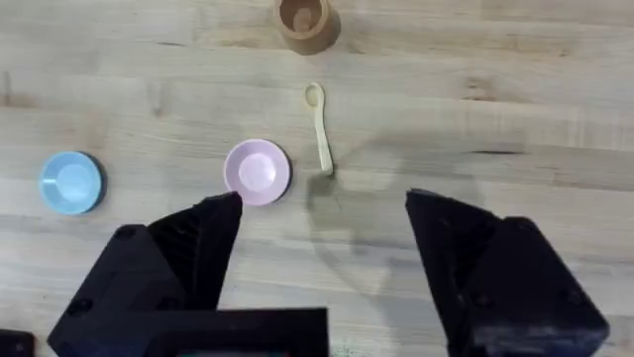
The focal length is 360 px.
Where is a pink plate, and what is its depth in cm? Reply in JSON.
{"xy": [256, 163], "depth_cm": 43.4}
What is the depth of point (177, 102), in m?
0.444
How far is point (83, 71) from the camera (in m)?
0.452
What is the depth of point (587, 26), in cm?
40.4
